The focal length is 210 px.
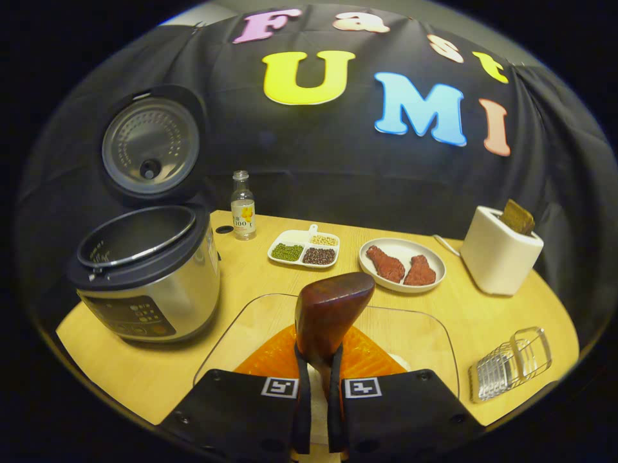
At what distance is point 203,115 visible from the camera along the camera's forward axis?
233 mm

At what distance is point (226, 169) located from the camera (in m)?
0.697

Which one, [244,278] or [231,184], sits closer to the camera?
[244,278]

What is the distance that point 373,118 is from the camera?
58.9 centimetres

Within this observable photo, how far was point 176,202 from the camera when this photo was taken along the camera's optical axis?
0.991 ft

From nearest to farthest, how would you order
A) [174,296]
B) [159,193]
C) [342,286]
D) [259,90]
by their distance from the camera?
[342,286] → [174,296] → [159,193] → [259,90]

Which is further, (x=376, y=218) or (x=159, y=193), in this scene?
(x=376, y=218)

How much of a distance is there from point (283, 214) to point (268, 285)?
0.448 meters

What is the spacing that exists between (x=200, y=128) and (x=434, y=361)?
0.522 m

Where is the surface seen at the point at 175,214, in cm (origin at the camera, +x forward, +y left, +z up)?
(27.8, 21.5, 3.2)

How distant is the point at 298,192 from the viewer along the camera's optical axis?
0.734 m

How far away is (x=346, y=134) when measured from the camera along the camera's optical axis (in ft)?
2.053

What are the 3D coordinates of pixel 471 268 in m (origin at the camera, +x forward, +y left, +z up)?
(0.381, -0.400, -0.102)

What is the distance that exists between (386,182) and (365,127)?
0.790 ft

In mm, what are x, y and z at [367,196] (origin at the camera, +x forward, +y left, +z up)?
(716, -211, 146)

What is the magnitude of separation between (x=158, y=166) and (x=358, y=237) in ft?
1.769

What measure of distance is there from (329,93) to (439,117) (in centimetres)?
42.3

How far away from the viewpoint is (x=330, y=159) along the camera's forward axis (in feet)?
2.203

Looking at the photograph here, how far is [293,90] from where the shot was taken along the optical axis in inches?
21.76

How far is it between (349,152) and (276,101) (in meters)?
0.339

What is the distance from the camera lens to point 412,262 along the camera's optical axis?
1.430 ft

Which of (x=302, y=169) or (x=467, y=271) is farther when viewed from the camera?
(x=302, y=169)

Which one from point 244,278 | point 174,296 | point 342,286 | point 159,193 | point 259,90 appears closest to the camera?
point 342,286
